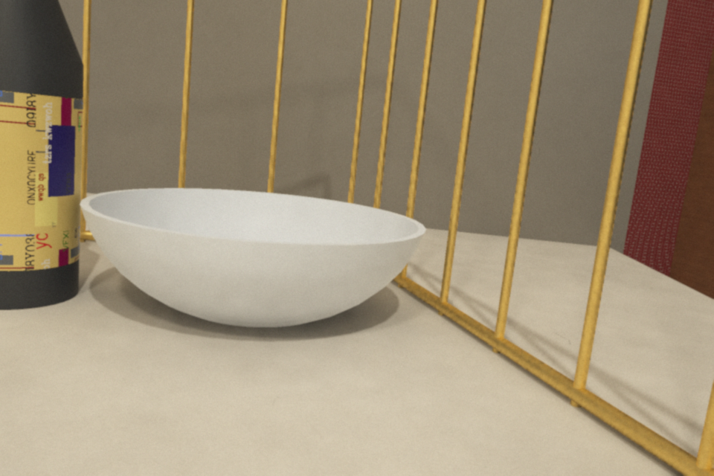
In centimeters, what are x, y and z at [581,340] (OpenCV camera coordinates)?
(7.0, 3.2, 19.2)

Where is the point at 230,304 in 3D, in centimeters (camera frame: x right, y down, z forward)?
(-4.3, 2.3, 21.1)

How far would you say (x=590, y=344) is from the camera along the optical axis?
19.0 cm

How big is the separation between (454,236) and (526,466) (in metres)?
0.132

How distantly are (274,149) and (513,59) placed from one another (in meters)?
0.246

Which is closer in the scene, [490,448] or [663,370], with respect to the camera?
[490,448]

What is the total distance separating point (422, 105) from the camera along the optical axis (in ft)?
1.004

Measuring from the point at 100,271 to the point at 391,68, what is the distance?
7.36 inches

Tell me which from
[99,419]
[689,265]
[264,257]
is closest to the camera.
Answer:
[99,419]

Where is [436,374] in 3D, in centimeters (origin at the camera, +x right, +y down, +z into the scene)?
(2.7, 4.6, 20.9)

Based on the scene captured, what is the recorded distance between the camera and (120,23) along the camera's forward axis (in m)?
0.521

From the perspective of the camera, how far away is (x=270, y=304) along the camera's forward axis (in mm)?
211

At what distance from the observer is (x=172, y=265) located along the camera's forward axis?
0.660ft

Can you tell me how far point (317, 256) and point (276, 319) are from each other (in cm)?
3.7

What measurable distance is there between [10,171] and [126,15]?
34.8 cm

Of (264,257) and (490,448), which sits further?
(264,257)

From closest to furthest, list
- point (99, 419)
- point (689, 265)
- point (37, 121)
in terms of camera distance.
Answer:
point (99, 419) → point (37, 121) → point (689, 265)

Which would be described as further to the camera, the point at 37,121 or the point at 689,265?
the point at 689,265

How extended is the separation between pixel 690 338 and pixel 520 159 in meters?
0.134

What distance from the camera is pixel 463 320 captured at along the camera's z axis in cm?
25.8

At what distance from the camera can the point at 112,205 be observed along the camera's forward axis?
0.875 feet

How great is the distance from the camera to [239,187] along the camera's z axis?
541 millimetres

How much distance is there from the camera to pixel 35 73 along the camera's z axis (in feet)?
0.718
